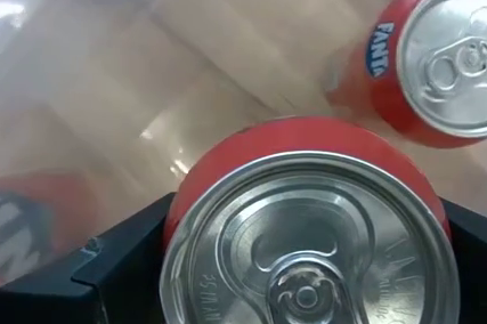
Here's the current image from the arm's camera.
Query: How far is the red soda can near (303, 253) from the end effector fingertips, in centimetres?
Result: 4 centimetres
